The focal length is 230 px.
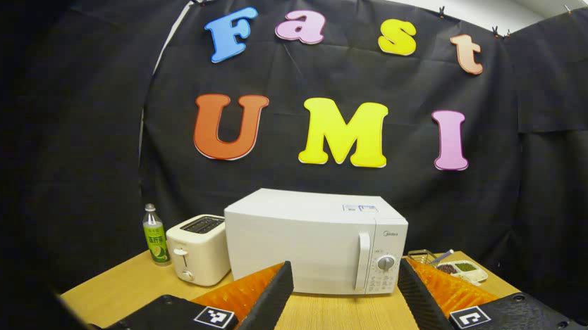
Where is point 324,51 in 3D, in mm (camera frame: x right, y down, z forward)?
(100, -534, 823)

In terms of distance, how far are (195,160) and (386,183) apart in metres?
0.740

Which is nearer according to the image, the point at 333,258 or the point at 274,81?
the point at 333,258

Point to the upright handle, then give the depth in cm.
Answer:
(363, 262), 40.5 cm

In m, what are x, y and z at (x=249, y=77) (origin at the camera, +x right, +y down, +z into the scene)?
(-0.195, -0.392, 0.841)

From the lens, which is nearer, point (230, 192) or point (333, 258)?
point (333, 258)

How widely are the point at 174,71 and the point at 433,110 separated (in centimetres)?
112.0

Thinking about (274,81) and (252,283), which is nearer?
(252,283)

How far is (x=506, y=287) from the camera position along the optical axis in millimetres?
317

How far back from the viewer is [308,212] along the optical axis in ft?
1.544

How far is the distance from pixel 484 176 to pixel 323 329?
0.897 m

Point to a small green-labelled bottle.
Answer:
[152, 235]

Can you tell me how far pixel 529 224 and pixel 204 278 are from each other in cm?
122.4

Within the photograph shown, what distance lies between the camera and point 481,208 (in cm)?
69.5

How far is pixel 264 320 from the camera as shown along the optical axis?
3.32 inches

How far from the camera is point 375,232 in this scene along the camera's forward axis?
41.2cm

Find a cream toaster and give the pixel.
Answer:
(197,249)

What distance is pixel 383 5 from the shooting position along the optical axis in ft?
2.519

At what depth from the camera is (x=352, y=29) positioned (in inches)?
31.42

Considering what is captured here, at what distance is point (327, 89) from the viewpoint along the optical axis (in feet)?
2.726
